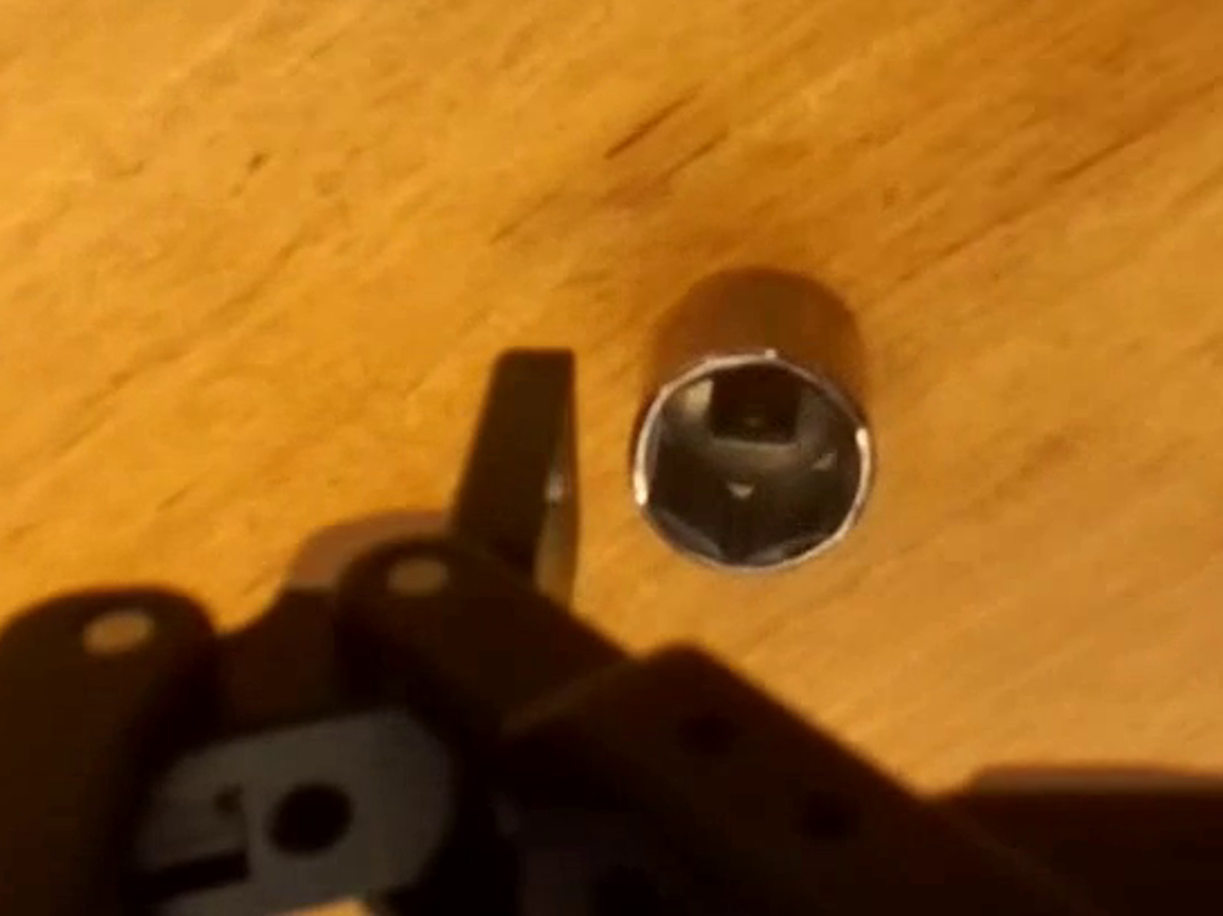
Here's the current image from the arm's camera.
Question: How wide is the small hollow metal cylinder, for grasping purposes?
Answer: I'd put it at 2.5 cm.

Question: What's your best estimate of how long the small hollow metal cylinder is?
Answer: That's around 3.6 cm.

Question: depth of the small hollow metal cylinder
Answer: Approximately 18.5 cm.

